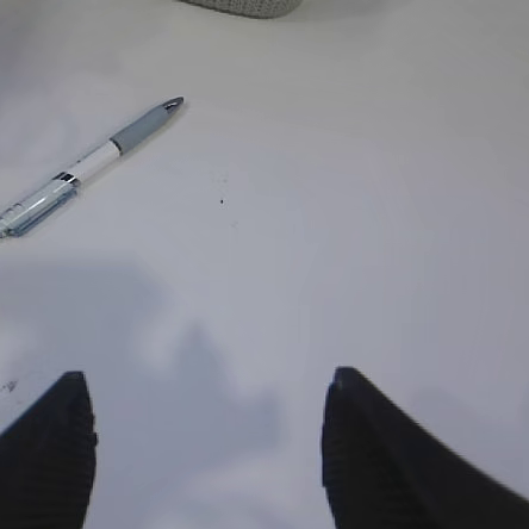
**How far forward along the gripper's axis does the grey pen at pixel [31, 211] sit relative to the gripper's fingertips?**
Approx. 20 centimeters

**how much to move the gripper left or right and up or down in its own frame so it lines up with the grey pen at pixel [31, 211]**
Left by 9 centimeters, then down by 3 centimeters

